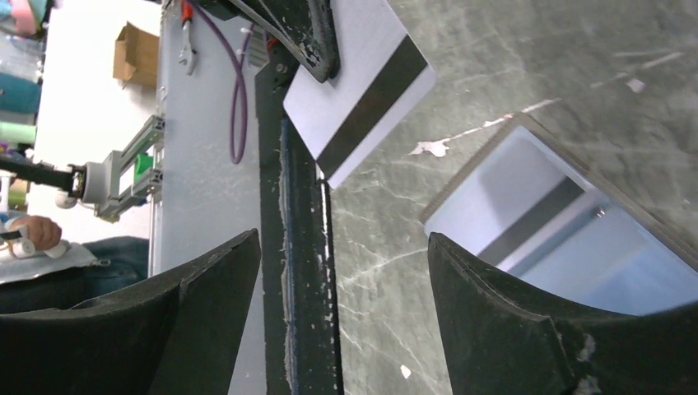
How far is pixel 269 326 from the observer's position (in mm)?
405

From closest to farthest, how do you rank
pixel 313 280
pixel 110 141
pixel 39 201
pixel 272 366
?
pixel 313 280
pixel 272 366
pixel 39 201
pixel 110 141

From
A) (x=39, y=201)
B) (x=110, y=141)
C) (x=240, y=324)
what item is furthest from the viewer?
(x=110, y=141)

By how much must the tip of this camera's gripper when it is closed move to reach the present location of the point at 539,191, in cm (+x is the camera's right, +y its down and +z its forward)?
(11.4, -2.1, 5.9)

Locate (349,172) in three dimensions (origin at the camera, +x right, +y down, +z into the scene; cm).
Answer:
(-0.3, -1.0, 16.0)

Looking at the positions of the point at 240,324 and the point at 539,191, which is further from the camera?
the point at 539,191

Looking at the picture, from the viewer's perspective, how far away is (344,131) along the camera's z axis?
0.153 m

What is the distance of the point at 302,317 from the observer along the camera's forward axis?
0.372 m

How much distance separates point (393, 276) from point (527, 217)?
12.3 centimetres

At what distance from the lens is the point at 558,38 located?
22.6 centimetres

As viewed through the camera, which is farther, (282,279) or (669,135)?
(282,279)

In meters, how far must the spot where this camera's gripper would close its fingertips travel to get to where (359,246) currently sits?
0.182

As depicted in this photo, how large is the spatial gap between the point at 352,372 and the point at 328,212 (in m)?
0.150

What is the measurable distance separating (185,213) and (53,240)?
49.3cm

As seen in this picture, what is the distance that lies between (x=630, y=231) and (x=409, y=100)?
15.3cm

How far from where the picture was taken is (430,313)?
0.269m

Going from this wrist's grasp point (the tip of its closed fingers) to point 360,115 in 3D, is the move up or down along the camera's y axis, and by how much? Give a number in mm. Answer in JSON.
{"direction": "up", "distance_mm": 51}

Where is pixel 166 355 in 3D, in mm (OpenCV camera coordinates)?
(-41, 35, 78)

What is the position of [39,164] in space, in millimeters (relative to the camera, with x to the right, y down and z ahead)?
(-769, -75, 861)

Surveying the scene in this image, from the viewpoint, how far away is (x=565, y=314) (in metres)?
0.064

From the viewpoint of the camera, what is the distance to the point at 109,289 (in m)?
0.874

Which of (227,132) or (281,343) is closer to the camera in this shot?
(281,343)

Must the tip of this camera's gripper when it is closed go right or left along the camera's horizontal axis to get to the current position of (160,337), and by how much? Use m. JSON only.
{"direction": "left", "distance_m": 0.036}

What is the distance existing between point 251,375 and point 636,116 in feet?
1.449

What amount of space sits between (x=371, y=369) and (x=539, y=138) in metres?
0.224

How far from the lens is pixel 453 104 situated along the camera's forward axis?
0.902 feet

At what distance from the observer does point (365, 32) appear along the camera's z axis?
0.126 m
